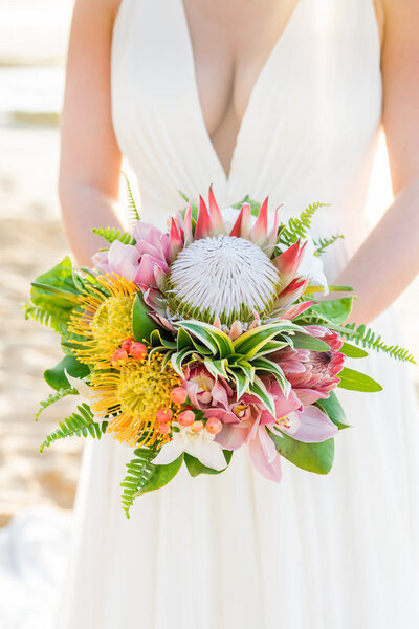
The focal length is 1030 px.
The physical width of the white protea center at (222, 280) comes out to 0.109m.
The overall length of the yellow pincushion protea at (103, 320) works out to 0.093m.
Going straight from the green fern leaf at (375, 342) to the bridal bouquet at (204, 343) covers 0.202m.
